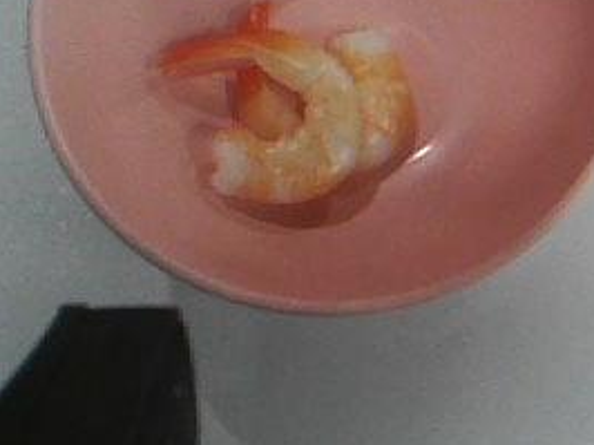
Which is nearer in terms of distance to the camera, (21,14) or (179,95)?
(179,95)

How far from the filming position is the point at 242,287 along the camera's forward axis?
234 millimetres

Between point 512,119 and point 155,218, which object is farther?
point 512,119

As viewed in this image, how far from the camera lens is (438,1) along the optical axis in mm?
290

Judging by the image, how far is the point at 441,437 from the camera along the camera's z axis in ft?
0.924

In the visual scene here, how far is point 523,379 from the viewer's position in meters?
0.282

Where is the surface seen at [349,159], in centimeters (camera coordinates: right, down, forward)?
(1.3, -1.6, 27.8)

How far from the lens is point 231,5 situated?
0.295m

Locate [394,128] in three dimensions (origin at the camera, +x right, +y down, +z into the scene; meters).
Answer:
(0.025, -0.024, 0.283)

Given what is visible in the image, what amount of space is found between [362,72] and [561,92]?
52mm

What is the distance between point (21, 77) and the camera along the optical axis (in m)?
0.311

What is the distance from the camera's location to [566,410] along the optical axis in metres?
0.279

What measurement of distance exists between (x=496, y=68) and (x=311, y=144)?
0.175 ft

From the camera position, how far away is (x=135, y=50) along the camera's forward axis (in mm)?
277

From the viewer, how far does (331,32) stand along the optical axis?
0.961 ft

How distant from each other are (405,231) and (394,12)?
0.200ft

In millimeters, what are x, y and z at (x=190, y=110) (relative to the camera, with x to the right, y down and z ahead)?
(-27, -29, 286)

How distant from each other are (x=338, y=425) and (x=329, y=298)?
0.207 feet

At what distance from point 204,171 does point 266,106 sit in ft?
0.074

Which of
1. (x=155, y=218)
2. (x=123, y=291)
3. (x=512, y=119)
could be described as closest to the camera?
(x=155, y=218)

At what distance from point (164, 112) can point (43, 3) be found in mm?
46

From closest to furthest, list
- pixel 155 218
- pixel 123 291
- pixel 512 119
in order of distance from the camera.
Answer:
pixel 155 218 < pixel 512 119 < pixel 123 291

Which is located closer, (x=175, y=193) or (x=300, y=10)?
(x=175, y=193)
